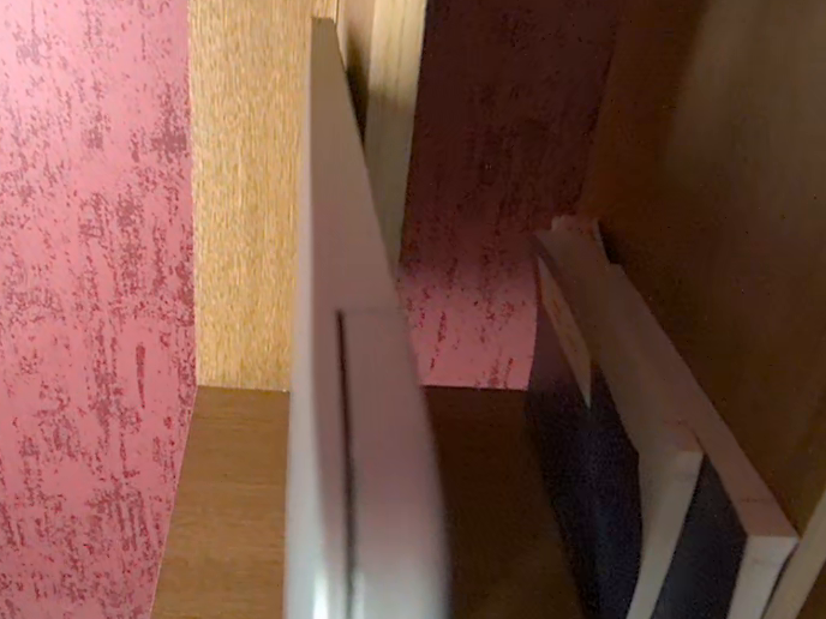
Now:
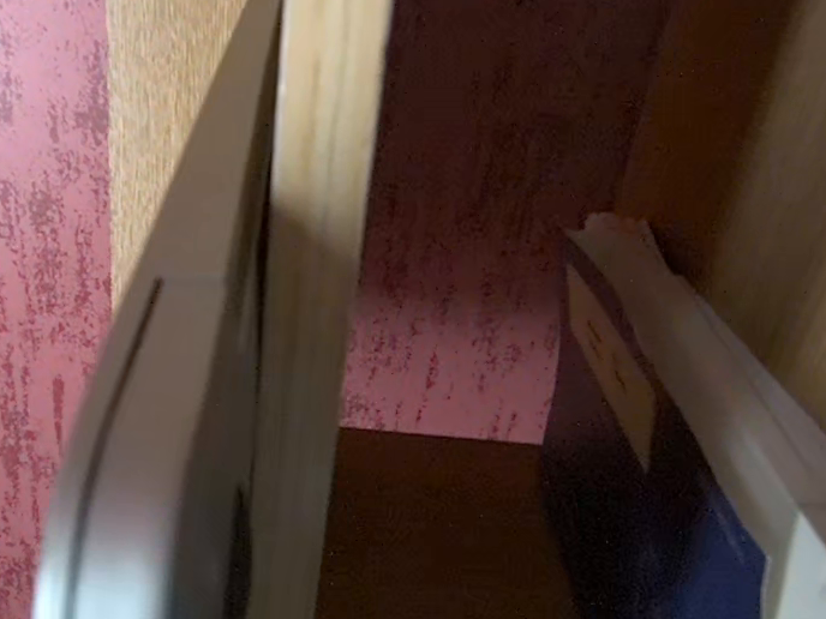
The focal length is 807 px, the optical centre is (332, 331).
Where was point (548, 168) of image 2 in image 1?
[532, 164]
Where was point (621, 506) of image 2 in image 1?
[573, 433]
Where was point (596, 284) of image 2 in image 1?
[556, 275]
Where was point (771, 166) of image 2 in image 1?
[667, 199]
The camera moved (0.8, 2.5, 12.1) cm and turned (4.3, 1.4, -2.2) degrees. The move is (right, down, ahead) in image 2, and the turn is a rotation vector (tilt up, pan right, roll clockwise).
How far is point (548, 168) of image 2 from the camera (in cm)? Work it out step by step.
In image 1: (532, 164)
Lens distortion: small, but non-square pixels can throw off triangulation
Depth ≈ 46.9 cm
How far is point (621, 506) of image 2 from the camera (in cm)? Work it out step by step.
In image 1: (573, 433)
Lens distortion: small, but non-square pixels can throw off triangulation
Depth ≈ 28.6 cm
